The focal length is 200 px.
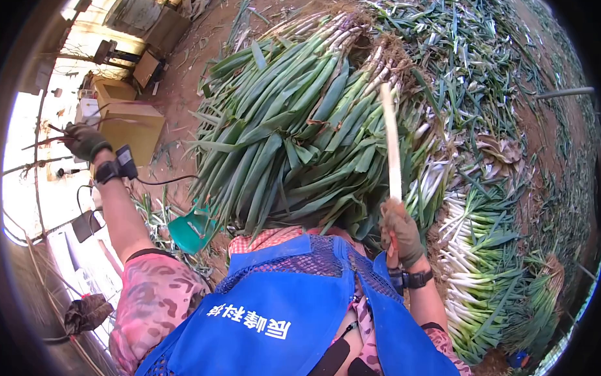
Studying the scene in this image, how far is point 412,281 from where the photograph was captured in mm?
341

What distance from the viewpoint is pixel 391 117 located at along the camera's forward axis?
1.430 feet

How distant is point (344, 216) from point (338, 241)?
0.393 metres

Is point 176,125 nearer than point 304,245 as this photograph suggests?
No

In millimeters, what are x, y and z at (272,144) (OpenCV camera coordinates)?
(-78, -122, 545)

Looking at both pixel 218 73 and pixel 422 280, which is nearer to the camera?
pixel 422 280

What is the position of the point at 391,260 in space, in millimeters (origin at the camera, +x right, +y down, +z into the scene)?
(200, 160, 389)

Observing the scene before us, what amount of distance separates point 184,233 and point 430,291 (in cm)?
132.8

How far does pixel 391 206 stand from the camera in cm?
40.8

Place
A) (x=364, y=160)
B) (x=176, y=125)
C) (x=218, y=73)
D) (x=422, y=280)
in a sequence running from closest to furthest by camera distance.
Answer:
(x=422, y=280) < (x=364, y=160) < (x=218, y=73) < (x=176, y=125)

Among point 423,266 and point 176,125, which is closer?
point 423,266

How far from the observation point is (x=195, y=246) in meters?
1.157

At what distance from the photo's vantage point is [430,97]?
2.395 ft

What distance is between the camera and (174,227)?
1104 millimetres

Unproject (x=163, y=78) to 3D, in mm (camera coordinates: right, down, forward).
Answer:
(-1236, -984, 1281)

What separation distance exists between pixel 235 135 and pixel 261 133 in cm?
9.2

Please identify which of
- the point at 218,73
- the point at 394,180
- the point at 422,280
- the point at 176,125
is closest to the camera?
the point at 422,280

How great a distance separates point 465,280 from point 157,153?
2481 millimetres

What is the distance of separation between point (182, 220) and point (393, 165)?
1.297 metres

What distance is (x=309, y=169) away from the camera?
60.3 cm

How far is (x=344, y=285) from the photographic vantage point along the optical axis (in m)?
0.219

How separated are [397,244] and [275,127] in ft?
1.430

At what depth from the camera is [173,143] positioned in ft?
4.604
